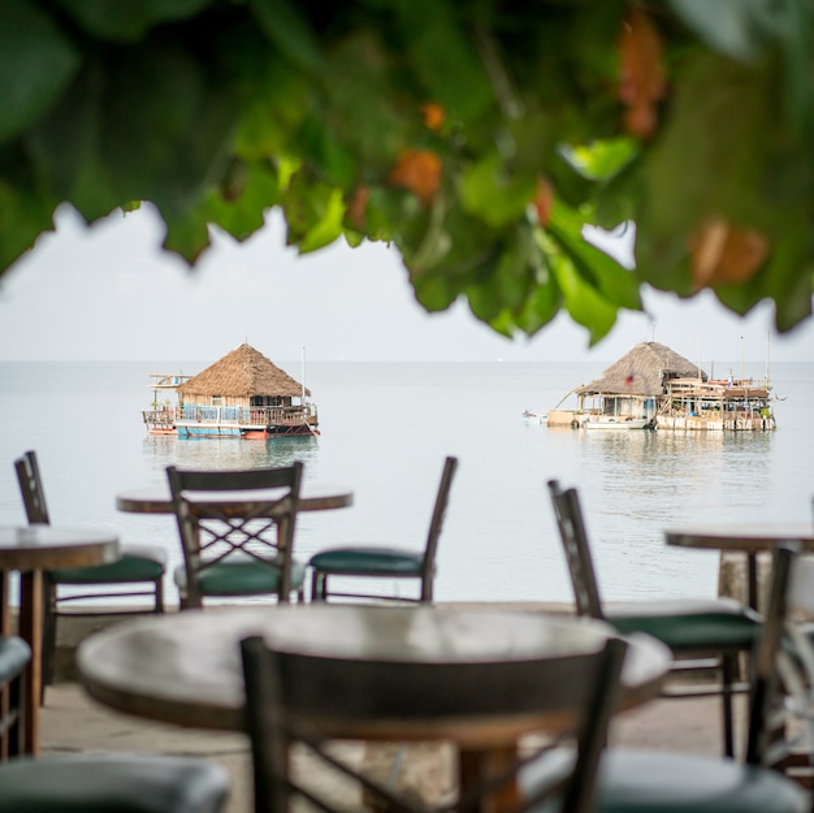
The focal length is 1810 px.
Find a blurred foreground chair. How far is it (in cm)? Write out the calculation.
Location: (666, 618)
Endpoints: (549, 488), (744, 688)
Size in the image = sqrt((744 - 549)^2 + (688 - 488)^2) = 279 px
Actual size ≈ 75.0 cm
Depth = focal length * actual size / size in the image = 1810 * 75.0 / 279 = 486.6 cm
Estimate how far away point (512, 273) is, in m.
4.218
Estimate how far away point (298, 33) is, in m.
4.149
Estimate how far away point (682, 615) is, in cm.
488.5
